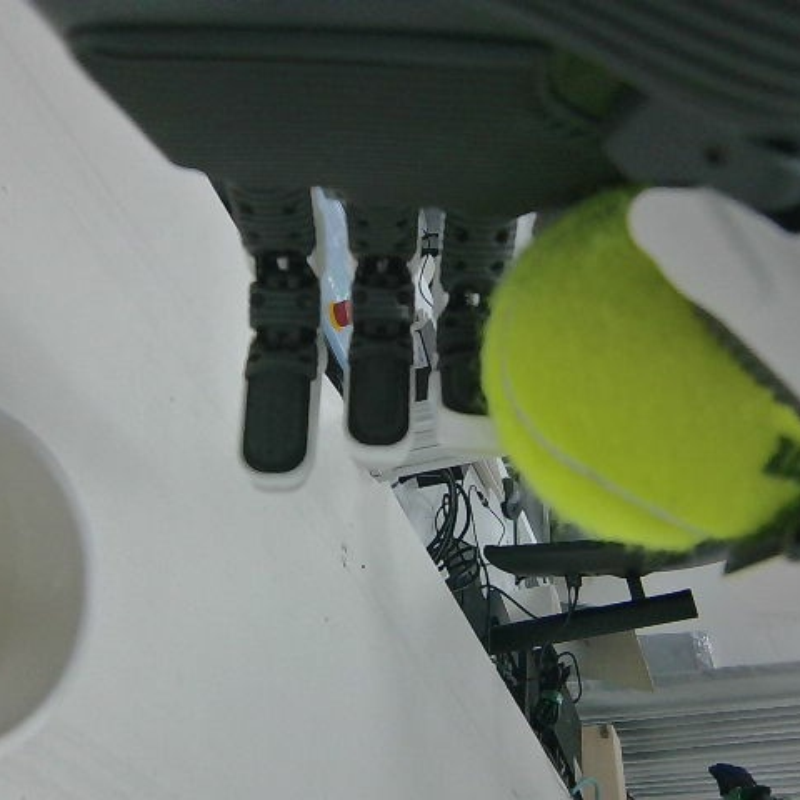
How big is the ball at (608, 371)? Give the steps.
Actual size ≈ 5.0 cm
Endpoints: (520, 257), (738, 537)
Size in the image = √((738 − 520)² + (537 − 257)²) = 355 px
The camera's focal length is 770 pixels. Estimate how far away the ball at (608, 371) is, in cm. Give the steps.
Distance = focal length × actual size / size in the image = 770 × 5.0 / 355 = 10.8 cm
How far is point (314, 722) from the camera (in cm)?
54.5
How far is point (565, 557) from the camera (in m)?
1.045
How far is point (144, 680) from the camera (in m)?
0.391
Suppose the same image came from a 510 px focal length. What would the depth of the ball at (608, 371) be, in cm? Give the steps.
Distance = focal length × actual size / size in the image = 510 × 5.0 / 355 = 7.2 cm
